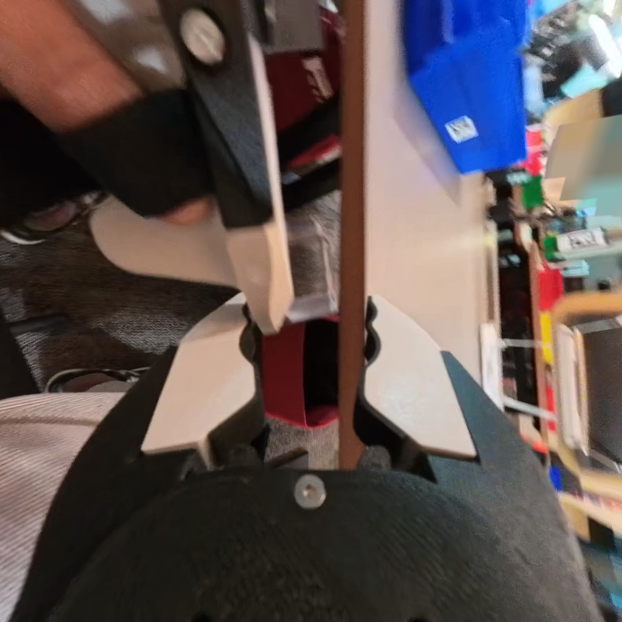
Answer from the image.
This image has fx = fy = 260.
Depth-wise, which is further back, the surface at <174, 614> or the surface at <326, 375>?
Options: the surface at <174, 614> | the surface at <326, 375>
the surface at <326, 375>

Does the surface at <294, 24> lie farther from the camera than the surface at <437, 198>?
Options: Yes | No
Yes

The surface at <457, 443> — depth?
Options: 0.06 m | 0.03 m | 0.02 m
0.06 m

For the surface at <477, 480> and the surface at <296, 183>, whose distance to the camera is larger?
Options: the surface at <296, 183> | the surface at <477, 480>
the surface at <296, 183>

